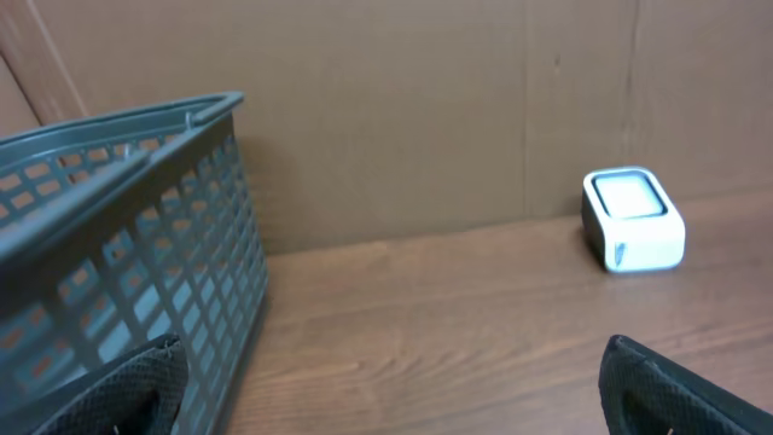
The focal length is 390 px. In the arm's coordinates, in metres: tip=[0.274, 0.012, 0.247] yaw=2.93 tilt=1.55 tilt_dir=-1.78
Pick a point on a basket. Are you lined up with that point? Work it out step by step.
Basket: at (133, 261)
Spot straight below the gripper: below the picture
Gap right in the picture ≈ -0.172 m
Gap up in the picture ≈ 0.142 m
Picture right, in the arm's axes = (cos(yaw), sin(yaw)) = (cos(2.93), sin(2.93)) = (-0.978, 0.210)
Picture up, in the arm's axes = (-sin(yaw), cos(yaw)) = (-0.210, -0.978)
Move = gap right × picture right + gap up × picture up = -0.172 × (-0.978, 0.210) + 0.142 × (-0.210, -0.978) = (0.138, -0.175) m
Target = tip + move = (0.274, 0.012) + (0.138, -0.175) = (0.412, -0.163) m
Distance to move = √(0.138² + (-0.175)²) = 0.223 m
Lined up (within 0.02 m)? 0.223 ≥ 0.02, so no
